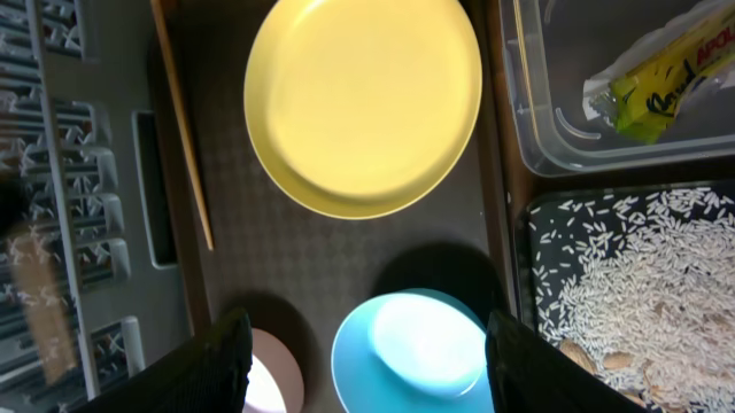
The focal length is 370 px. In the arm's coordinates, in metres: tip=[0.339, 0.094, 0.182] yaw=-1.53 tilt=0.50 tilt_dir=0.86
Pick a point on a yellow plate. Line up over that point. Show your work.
Yellow plate: at (363, 76)
Spot straight below the gripper: (461, 230)
Error right in the picture ≈ -0.075 m
Error up in the picture ≈ 0.114 m
Picture right, in the arm's axes = (cos(yaw), sin(yaw)) = (cos(-1.53), sin(-1.53)) = (0.041, -0.999)
Picture up, in the arm's axes = (-sin(yaw), cos(yaw)) = (0.999, 0.041)
Move = error right × picture right + error up × picture up = -0.075 × (0.041, -0.999) + 0.114 × (0.999, 0.041) = (0.111, 0.080) m
Goal = tip + move = (0.339, 0.094) + (0.111, 0.080) = (0.450, 0.174) m
Distance to move = √(0.111² + 0.080²) = 0.137 m
Lined up to begin with (within 0.02 m)? 0.137 ≥ 0.02, so no
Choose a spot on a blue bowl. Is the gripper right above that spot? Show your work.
Blue bowl: at (409, 363)
Spot straight below the gripper: (461, 230)
Error right in the picture ≈ -0.036 m
Error up in the picture ≈ -0.109 m
Picture right, in the arm's axes = (cos(yaw), sin(yaw)) = (cos(-1.53), sin(-1.53)) = (0.041, -0.999)
Picture up, in the arm's axes = (-sin(yaw), cos(yaw)) = (0.999, 0.041)
Move = error right × picture right + error up × picture up = -0.036 × (0.041, -0.999) + (-0.109) × (0.999, 0.041) = (-0.110, 0.031) m
Goal = tip + move = (0.339, 0.094) + (-0.110, 0.031) = (0.229, 0.125) m
Distance to move = √((-0.110)² + 0.031²) = 0.114 m
Lined up (within 0.02 m)? 0.114 ≥ 0.02, so no
